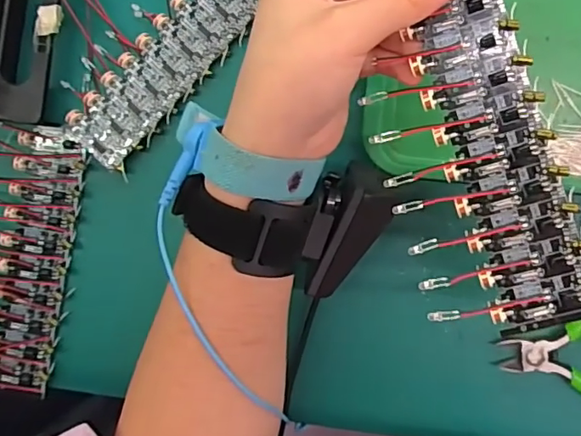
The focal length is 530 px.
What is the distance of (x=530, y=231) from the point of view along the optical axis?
21.7 cm

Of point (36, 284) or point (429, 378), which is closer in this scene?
point (429, 378)

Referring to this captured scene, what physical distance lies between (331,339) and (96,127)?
0.187 m

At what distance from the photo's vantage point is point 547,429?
0.963 ft

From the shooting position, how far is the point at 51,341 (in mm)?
351

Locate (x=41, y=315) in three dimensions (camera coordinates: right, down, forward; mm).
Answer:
(-150, 56, 351)

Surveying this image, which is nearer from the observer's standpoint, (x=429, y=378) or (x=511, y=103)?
(x=511, y=103)

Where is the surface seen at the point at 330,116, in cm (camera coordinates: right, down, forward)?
(1.7, -4.3, 21.7)

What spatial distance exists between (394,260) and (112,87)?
0.197 metres

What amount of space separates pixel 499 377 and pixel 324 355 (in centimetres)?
9.6

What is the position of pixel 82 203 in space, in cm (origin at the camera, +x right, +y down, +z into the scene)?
(-12.7, -1.2, 34.2)

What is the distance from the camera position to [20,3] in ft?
1.107

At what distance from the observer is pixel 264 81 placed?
20.3 centimetres

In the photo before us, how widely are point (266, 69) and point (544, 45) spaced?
0.172m

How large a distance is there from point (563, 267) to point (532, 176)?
3.9 centimetres

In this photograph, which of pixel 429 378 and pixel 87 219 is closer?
pixel 429 378

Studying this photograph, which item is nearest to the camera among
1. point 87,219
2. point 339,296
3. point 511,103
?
point 511,103

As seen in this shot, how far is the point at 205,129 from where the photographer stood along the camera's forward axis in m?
0.230

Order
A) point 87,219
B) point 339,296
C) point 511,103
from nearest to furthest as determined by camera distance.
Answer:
point 511,103 < point 339,296 < point 87,219

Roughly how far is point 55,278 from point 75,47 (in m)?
0.143

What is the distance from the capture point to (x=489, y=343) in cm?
29.7

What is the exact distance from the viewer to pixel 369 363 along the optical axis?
308mm

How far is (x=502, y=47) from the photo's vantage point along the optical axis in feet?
0.668
